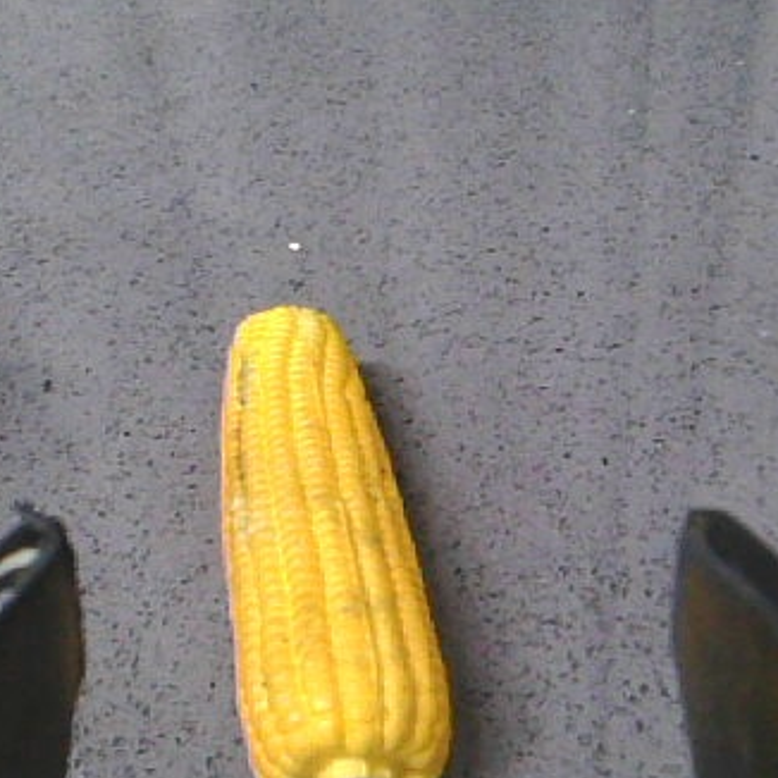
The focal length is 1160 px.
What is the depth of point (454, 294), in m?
0.433
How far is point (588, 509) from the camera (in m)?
0.354
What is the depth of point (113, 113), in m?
0.547
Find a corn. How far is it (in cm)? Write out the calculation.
Location: (335, 645)
Opposite edges: (231, 579), (411, 541)
Size in the image = sqrt((411 - 231)**2 + (579 - 541)**2) = 184 px
Physical size ~ 4.7 cm
Distance = focal length * physical size / size in the image = 1160 * 4.7 / 184 = 29.6 cm
